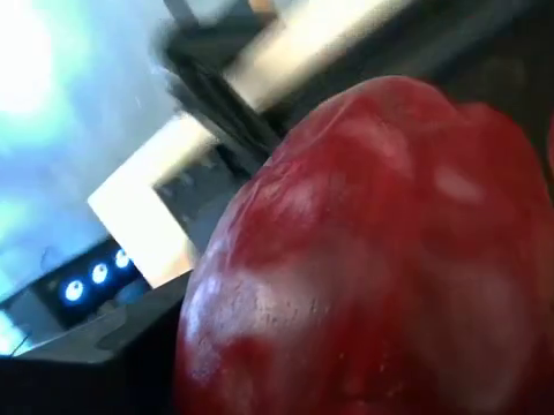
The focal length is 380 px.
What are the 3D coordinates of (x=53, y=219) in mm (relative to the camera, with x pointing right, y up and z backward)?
(-1160, -64, -2060)

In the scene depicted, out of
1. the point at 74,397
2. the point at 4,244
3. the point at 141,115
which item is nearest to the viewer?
the point at 74,397

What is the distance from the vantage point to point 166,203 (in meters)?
0.230

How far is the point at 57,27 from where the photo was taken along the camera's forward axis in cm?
141.8

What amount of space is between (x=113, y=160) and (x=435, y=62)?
5.458ft

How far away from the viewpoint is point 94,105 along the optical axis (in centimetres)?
152.1

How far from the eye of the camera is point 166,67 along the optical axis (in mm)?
169

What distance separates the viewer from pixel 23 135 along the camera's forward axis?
5.993 ft

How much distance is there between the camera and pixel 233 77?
0.187 m

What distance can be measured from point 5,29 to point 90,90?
0.429 meters

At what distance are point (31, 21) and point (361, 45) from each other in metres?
1.733

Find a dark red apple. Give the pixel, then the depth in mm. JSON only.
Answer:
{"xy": [384, 254], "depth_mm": 55}

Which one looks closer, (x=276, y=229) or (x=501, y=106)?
(x=276, y=229)

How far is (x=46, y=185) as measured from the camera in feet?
6.353

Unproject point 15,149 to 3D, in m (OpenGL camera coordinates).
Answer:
(-1.250, 0.280, -1.912)

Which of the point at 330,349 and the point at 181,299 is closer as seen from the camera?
the point at 330,349

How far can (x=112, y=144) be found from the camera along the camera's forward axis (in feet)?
5.181
